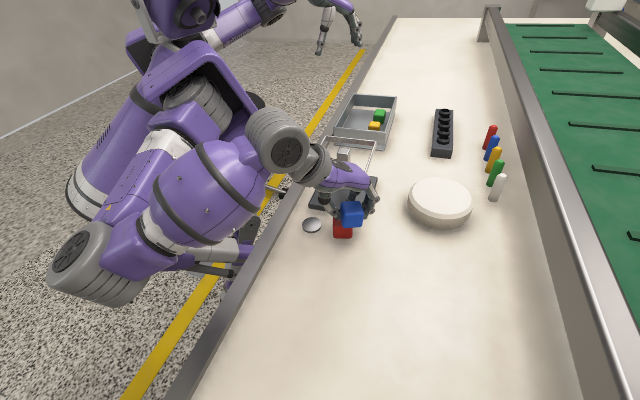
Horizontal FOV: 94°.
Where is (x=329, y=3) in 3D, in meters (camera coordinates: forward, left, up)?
(0.689, -0.022, 0.448)

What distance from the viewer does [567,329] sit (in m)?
0.35

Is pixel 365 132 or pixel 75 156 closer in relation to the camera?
pixel 365 132

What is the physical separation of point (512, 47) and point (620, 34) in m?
0.51

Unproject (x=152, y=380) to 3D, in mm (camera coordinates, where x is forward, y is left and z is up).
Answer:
(1180, 654, -705)

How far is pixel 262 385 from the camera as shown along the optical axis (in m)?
0.41

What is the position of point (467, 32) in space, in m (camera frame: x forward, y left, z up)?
(1.531, -0.748, 0.849)

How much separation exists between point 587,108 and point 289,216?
0.78 m

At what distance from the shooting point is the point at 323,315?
47.8cm

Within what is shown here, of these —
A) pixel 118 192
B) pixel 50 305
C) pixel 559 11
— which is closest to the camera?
pixel 118 192

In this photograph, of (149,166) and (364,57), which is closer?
(149,166)

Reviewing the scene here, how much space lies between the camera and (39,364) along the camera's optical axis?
1260 mm

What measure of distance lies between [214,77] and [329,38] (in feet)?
13.92

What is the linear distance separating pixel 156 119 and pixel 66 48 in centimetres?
393.2

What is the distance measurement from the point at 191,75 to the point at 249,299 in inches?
16.81

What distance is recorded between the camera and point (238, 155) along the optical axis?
35.8 cm

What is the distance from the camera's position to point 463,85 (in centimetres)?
107.1

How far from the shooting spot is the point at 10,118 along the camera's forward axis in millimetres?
2880

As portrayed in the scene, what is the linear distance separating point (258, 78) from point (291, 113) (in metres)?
1.04

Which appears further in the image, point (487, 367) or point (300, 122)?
point (300, 122)

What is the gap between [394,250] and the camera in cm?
56.2

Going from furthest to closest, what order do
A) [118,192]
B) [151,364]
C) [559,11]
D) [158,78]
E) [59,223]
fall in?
[559,11] > [59,223] > [151,364] > [158,78] > [118,192]

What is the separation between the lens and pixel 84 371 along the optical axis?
1227 mm
